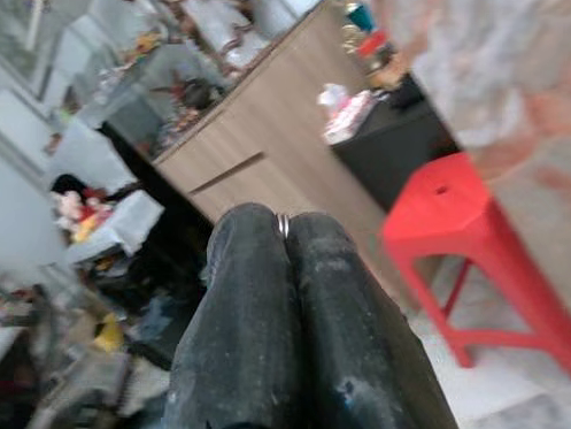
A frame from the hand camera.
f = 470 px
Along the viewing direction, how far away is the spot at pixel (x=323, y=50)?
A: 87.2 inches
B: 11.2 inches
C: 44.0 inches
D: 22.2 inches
C
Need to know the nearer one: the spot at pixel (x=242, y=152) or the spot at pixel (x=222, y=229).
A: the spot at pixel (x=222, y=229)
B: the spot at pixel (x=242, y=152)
A
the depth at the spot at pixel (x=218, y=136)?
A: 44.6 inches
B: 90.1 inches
A
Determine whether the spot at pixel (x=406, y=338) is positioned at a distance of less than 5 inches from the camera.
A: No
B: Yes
B
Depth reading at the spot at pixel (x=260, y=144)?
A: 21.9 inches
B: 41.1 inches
B
